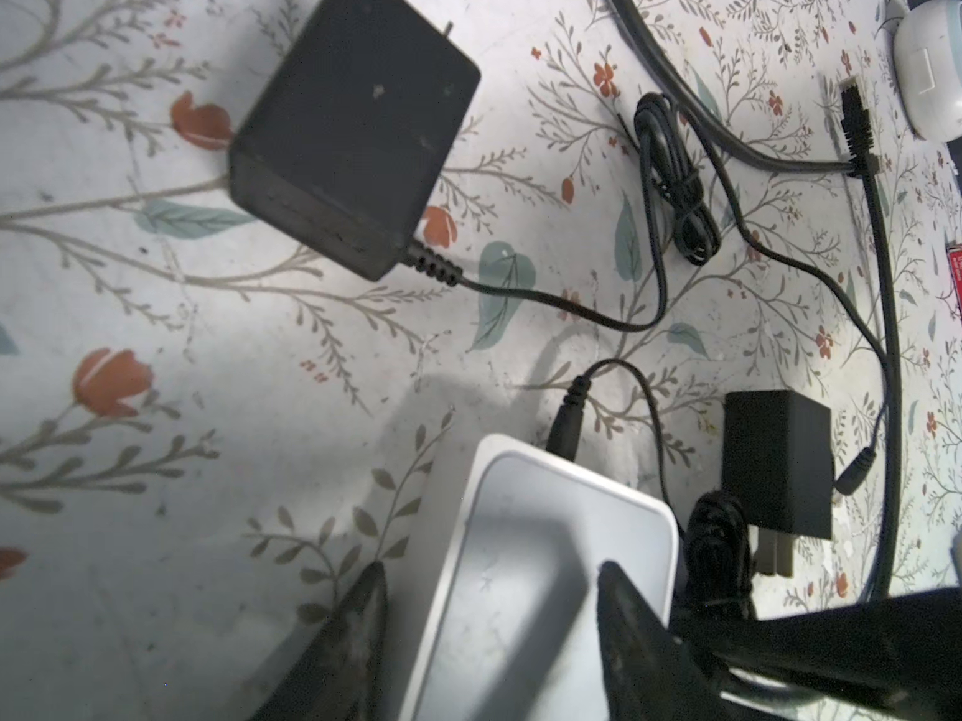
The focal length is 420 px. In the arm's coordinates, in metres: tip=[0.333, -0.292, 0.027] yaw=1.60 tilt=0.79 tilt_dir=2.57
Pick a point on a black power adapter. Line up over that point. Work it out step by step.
Black power adapter: at (344, 139)
Spot straight below the gripper: (487, 590)
Gap right in the image ≈ -0.038 m
Gap up in the image ≈ 0.085 m
Image right, in the arm's axes = (cos(yaw), sin(yaw)) = (cos(1.60), sin(1.60)) = (-0.029, 1.000)
Image up, in the arm's axes = (-sin(yaw), cos(yaw)) = (-1.000, -0.029)
Move = gap right * image right + gap up * image up = -0.038 * (-0.029, 1.000) + 0.085 * (-1.000, -0.029) = (-0.084, -0.040) m
New position = tip + move = (0.333, -0.292) + (-0.084, -0.040) = (0.249, -0.332) m
Distance to move = sqrt((-0.084)^2 + (-0.040)^2) = 0.093 m
Lined up before moving (within 0.02 m)? 0.093 >= 0.02, so no
